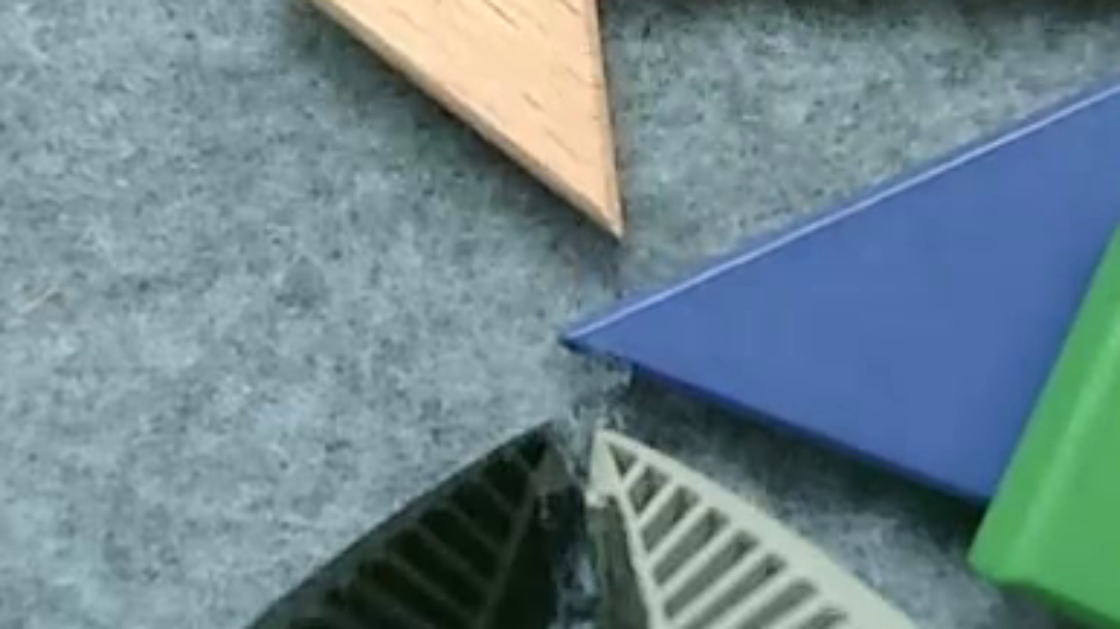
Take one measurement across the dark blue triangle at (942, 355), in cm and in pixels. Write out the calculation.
True span ≈ 3.0 cm
Edges: (868, 191), (997, 477)
Span in the image = √((997 − 868)² + (477 − 191)²) = 314 px
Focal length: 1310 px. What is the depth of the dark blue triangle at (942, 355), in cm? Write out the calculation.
Depth = focal length × true span ÷ span in the image = 1310 × 3.0 ÷ 314 = 12.5 cm
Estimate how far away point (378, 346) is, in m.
0.14
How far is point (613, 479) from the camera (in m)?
0.12
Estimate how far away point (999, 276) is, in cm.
12.6
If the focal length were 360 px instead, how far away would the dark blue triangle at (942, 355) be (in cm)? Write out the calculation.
Depth = focal length × true span ÷ span in the image = 360 × 3.0 ÷ 314 = 3.4 cm
